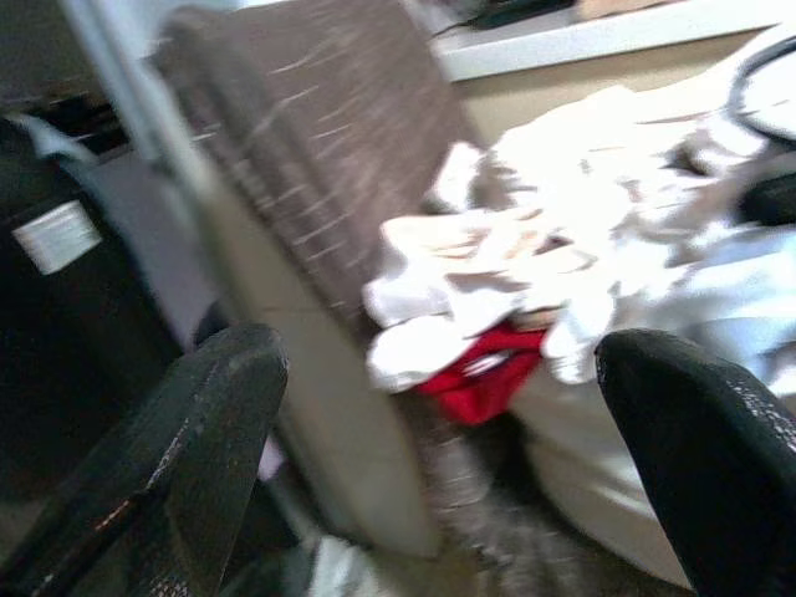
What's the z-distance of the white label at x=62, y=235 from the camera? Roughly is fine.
0.49 m
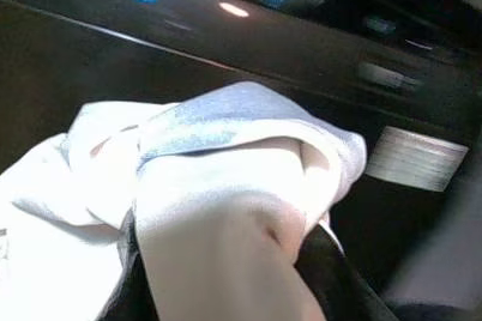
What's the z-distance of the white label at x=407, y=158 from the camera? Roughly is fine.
0.42 m
